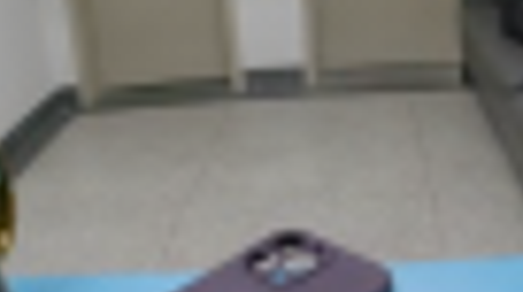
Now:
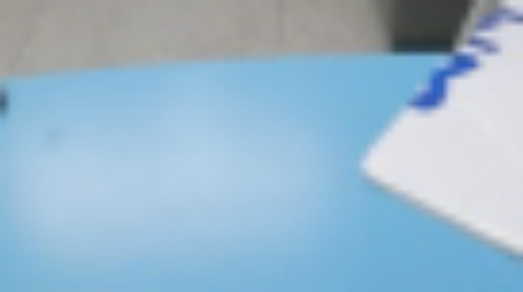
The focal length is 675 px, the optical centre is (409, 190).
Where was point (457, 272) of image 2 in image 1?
out of view
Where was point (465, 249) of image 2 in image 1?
out of view
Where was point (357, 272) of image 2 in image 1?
out of view
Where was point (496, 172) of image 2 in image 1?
out of view
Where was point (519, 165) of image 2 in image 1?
out of view
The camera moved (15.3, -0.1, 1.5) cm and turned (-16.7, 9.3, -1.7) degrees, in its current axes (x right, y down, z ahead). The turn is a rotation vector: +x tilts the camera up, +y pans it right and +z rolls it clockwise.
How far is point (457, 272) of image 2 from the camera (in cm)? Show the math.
Same point in image 1: out of view, so can't triangulate
Estimated depth ≈ 26.8 cm
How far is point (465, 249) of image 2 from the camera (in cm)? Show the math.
Same point in image 1: out of view, so can't triangulate
Estimated depth ≈ 27.7 cm
